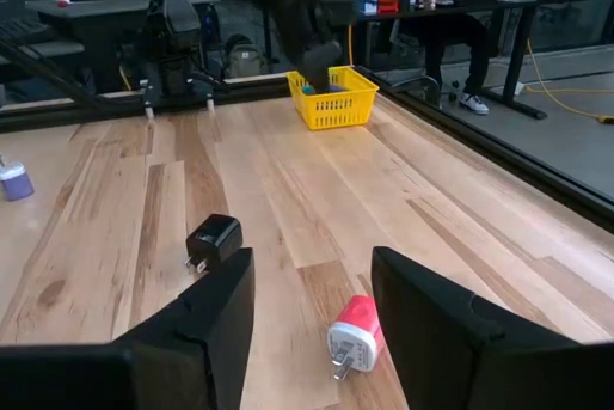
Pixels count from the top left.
Pick the item nearer the photo's left edge: the black plug at (213, 242) or the red-and-white plug at (354, 337)? the black plug
Should a rope on the black plug at (213, 242) be pulled leftwards to centre it in the frame? no
